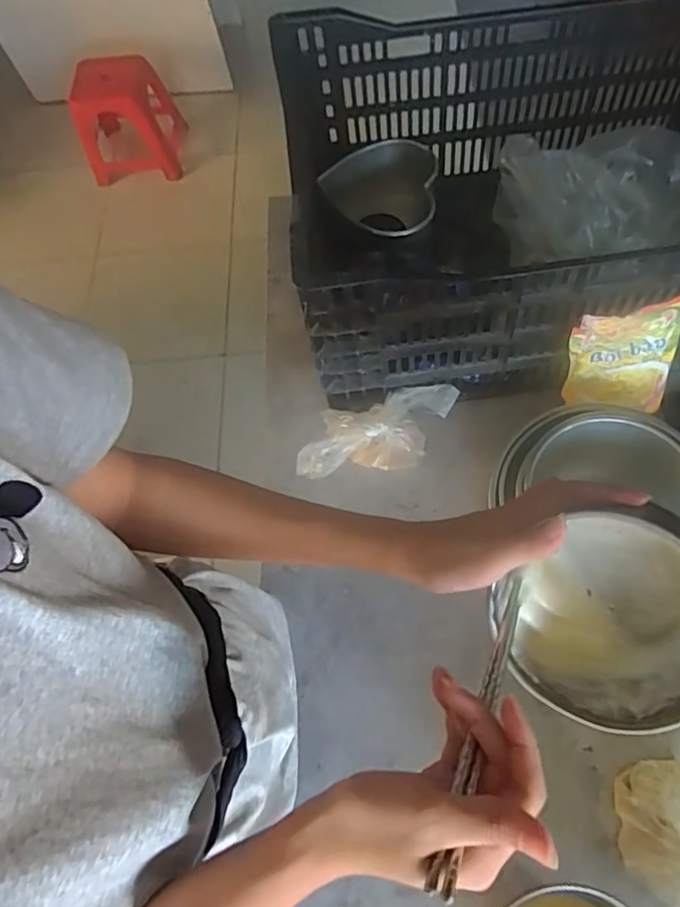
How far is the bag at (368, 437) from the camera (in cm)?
64.2
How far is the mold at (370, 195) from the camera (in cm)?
76.3
